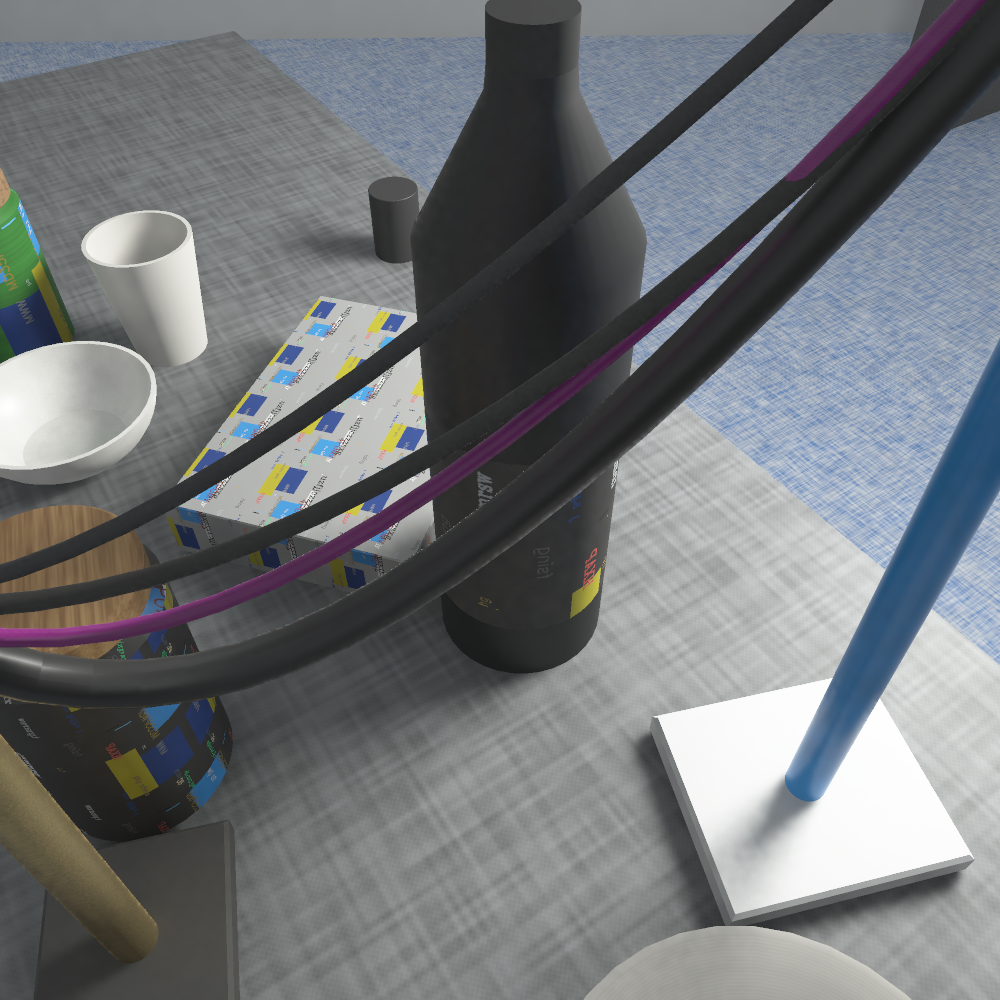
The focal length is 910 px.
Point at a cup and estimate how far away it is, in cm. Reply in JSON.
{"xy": [151, 287], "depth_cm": 59.8}
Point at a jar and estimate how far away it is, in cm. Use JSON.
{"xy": [110, 749], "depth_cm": 35.8}
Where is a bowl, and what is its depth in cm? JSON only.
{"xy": [72, 410], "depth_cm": 61.5}
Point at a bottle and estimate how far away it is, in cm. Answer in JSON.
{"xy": [524, 327], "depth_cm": 31.6}
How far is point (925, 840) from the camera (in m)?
0.40
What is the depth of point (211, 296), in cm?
71.4
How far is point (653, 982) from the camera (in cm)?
36.4
